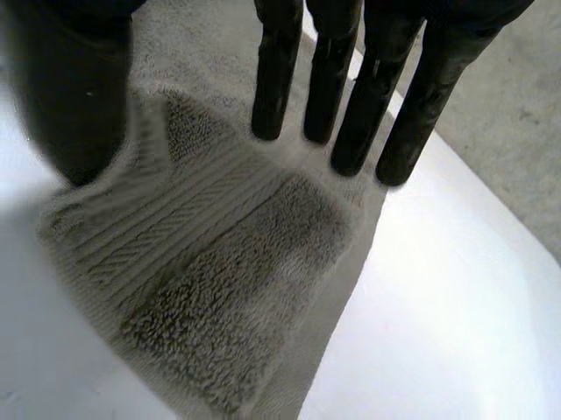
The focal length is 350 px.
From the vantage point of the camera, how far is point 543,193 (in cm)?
54.3

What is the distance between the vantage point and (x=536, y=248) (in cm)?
54.5

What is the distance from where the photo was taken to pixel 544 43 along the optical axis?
1.556 ft

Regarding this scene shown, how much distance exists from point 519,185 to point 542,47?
205mm

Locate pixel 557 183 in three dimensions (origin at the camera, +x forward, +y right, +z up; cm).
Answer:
(52.9, 43.3, 3.7)

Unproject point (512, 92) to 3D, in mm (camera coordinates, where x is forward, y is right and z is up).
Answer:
(512, 352, 172)

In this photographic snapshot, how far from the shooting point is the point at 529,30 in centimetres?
47.6

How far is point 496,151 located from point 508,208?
3.95 inches

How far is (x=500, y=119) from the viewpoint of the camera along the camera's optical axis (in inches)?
20.99

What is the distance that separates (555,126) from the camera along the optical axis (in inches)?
19.84

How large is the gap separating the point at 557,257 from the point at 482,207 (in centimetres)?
18.5

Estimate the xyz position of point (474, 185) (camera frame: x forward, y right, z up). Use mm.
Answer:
(544, 312, 34)

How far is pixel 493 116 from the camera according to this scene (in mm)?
535

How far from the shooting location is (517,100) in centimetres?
51.3

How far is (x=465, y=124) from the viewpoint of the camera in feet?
1.83
